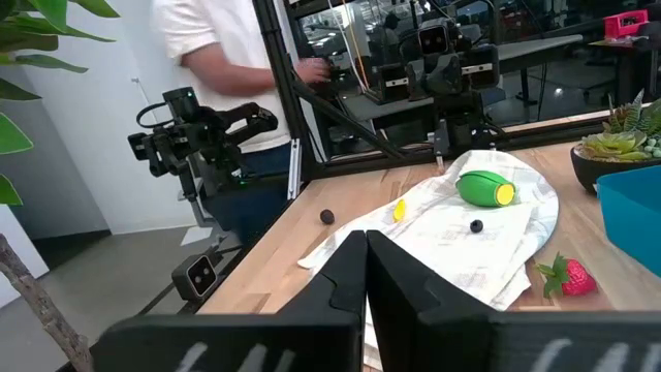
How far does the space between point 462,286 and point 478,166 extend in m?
0.268

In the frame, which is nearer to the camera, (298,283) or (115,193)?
(298,283)

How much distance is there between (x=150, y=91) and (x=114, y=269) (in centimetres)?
151.1

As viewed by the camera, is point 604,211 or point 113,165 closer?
point 604,211

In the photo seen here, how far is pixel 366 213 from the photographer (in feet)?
1.896

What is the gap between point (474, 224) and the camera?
40.4 cm

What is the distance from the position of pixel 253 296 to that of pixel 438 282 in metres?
0.408

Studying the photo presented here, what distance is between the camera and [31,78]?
2.830 meters

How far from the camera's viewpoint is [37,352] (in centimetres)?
197.7

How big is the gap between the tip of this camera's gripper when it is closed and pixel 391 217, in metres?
0.429

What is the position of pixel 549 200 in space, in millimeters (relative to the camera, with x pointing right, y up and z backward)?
(280, -19, -439)

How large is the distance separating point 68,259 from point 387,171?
3752mm

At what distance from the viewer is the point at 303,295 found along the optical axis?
0.066 meters

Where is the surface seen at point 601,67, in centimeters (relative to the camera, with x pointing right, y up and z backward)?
(201.3, 90.5, -253.5)

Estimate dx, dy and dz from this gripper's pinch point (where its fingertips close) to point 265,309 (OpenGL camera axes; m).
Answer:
(-0.096, -0.129, -0.293)

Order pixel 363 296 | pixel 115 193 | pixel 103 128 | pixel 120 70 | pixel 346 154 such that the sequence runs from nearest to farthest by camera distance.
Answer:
pixel 363 296 < pixel 346 154 < pixel 120 70 < pixel 103 128 < pixel 115 193

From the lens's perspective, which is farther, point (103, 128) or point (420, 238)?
point (103, 128)

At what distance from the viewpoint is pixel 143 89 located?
107.47 inches

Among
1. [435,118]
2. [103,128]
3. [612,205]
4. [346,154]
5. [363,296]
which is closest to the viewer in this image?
[363,296]

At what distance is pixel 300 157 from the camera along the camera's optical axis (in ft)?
2.586

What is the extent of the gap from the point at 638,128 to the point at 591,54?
2888mm

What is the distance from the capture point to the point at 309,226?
0.588 metres

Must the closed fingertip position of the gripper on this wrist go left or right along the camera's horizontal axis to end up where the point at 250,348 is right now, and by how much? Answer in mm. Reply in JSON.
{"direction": "left", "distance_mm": 20}

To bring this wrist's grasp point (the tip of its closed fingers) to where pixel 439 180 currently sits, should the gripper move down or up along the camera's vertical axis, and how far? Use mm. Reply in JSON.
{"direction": "up", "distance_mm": 29}

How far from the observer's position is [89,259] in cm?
309.5

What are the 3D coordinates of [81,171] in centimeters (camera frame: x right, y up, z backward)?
(-244.4, 14.7, -316.9)

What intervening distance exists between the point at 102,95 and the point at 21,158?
130.0 cm
